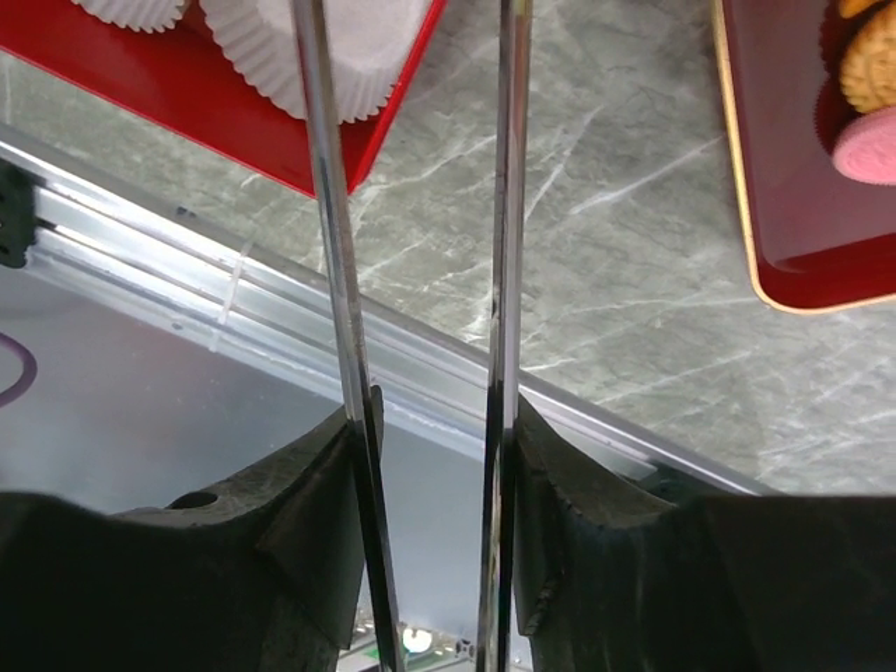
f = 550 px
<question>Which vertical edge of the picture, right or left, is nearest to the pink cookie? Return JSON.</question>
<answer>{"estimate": "right"}</answer>
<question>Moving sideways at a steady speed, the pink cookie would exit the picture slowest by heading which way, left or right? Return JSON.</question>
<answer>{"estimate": "left"}</answer>
